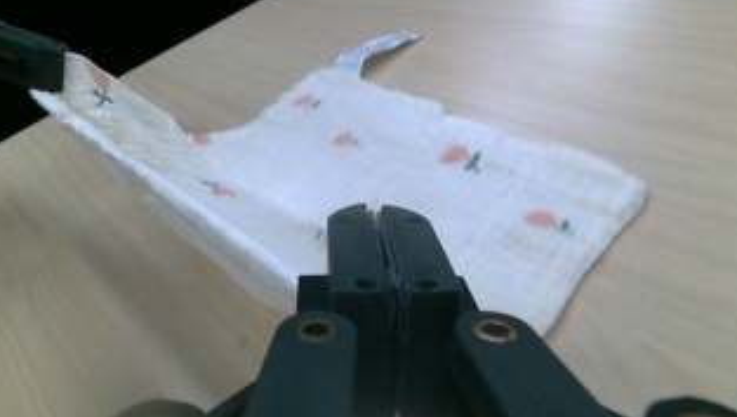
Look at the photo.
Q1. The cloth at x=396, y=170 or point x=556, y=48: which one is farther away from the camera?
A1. point x=556, y=48

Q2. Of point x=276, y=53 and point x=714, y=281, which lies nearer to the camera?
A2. point x=714, y=281

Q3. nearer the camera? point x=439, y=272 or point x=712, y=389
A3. point x=439, y=272

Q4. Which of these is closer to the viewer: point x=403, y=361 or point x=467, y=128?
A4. point x=403, y=361

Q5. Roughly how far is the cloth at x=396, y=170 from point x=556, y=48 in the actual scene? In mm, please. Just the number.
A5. 177

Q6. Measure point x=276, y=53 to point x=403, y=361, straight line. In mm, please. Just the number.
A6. 477

